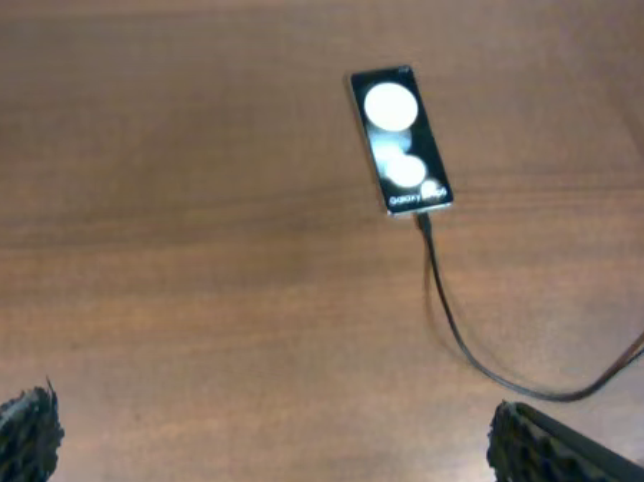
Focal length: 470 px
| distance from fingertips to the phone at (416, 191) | 410 mm |
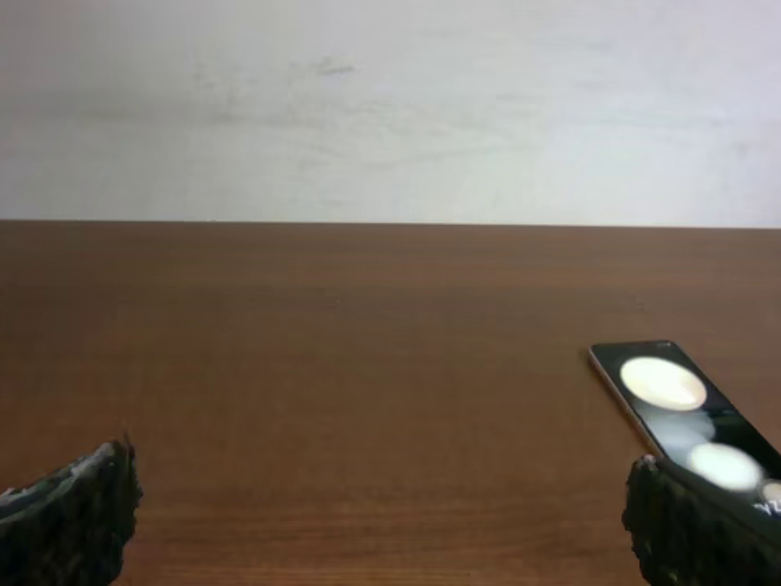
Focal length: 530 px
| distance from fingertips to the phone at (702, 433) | 317 mm |
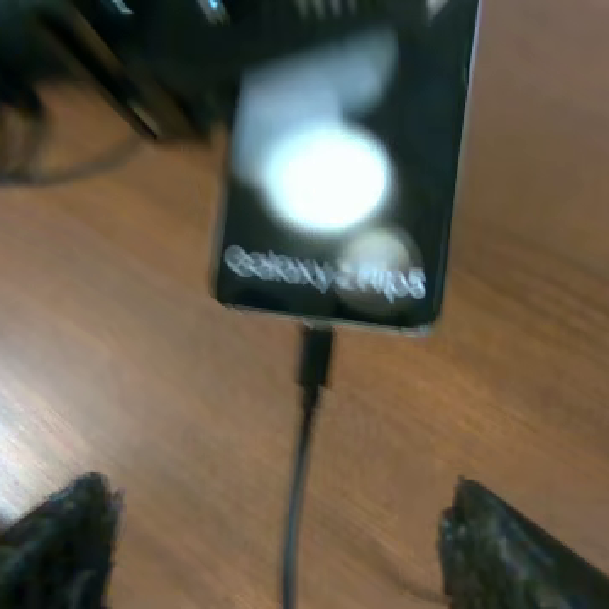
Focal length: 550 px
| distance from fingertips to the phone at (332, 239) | 91 mm |
